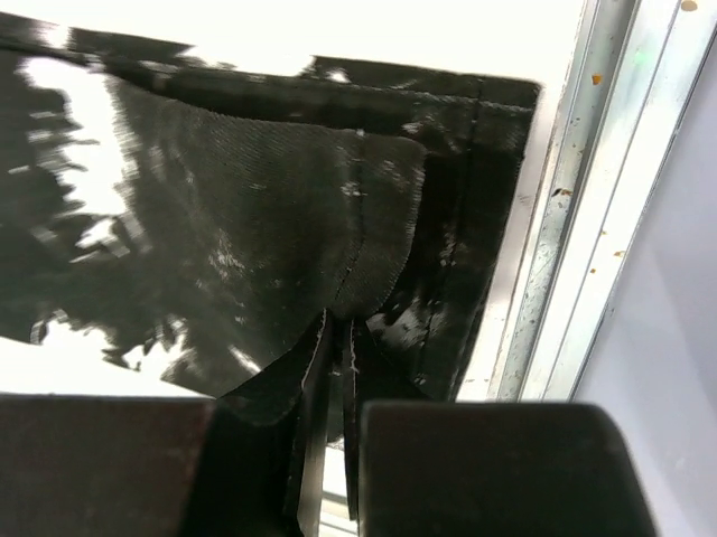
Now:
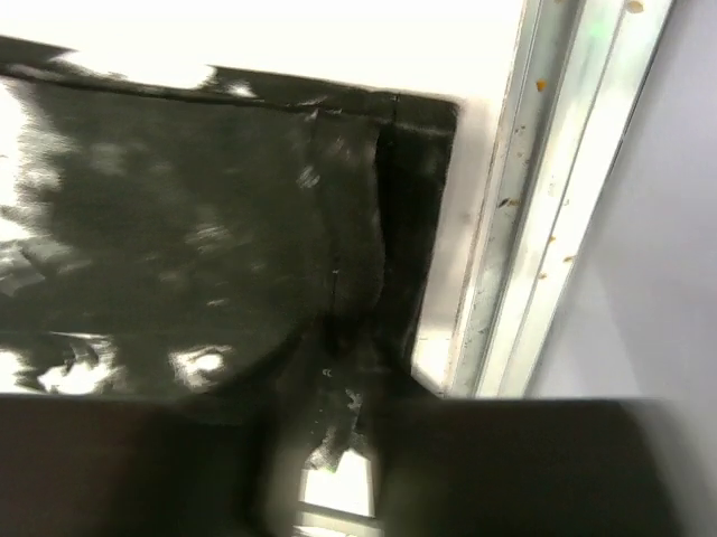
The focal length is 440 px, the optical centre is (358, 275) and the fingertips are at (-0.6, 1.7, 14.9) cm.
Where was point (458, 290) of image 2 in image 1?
[515, 274]
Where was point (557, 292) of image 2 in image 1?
[607, 288]
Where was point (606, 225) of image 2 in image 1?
[657, 220]
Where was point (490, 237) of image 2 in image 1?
[543, 225]
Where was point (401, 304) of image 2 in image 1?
[470, 282]
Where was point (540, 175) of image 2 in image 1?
[593, 165]
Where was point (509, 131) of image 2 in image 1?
[564, 121]
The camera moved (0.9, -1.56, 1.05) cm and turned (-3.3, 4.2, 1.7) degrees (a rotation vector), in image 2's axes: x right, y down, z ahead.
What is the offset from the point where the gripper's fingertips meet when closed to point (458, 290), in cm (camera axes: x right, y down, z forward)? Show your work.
Same point in image 1: (515, 274)
Lens distortion: small
Without the rotation = (515, 274) rotated by (3.3, -4.2, -1.7) degrees = (479, 245)
Disparity in y = 245 - 290 = -45 px
Pixels from centre = 245 - 275 = -30 px
Depth = (focal length * move down - pixels from centre * move ahead) / disparity = (440 * (-1.56) - (-30) * 1.05) / (-45) = (-686.4 - (-31.5)) / (-45) = -654.9 / (-45) = 14.6 cm
Right of the camera = (x - centre x) * depth / focal length = (458 - 358) * 14.6 / 440 = 3.3 cm
Down from the camera = (y - centre y) * depth / focal length = (290 - 275) * 14.6 / 440 = 0.5 cm
Offset = (right, down, depth) - fingertips = (3.3, 0.5, 14.6) - (-0.6, 1.7, 14.9) = (3.9, -1.2, -0.3) cm
Between the fingers? maybe
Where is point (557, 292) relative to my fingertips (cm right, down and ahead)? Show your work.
Same point in image 1: (607, 288)
Lens distortion: small
Without the rotation = (607, 288) rotated by (3.3, -4.2, -1.7) degrees = (566, 256)
Disparity in y = 256 - 292 = -36 px
Pixels from centre = 256 - 275 = -19 px
Depth = (focal length * move down - pixels from centre * move ahead) / disparity = (440 * (-1.56) - (-19) * 1.05) / (-36) = (-686.4 - (-19.95)) / (-36) = -666.45 / (-36) = 18.5 cm
Right of the camera = (x - centre x) * depth / focal length = (557 - 358) * 18.5 / 440 = 8.4 cm
Down from the camera = (y - centre y) * depth / focal length = (292 - 275) * 18.5 / 440 = 0.7 cm
Offset = (right, down, depth) - fingertips = (8.4, 0.7, 18.5) - (-0.6, 1.7, 14.9) = (9.0, -1.0, 3.6) cm
Between the fingers? no
